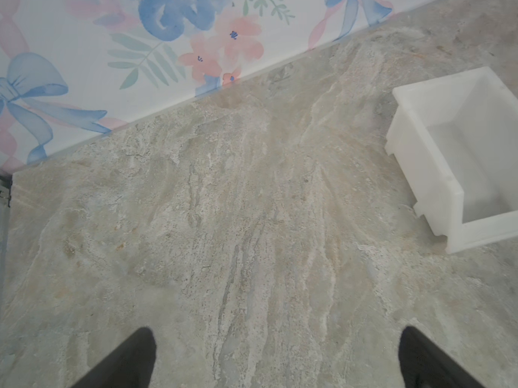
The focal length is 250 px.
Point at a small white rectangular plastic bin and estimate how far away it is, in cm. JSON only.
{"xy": [487, 170], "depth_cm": 32.1}
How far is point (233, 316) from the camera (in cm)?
27.1
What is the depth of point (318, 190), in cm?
33.3
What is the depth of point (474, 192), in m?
0.314
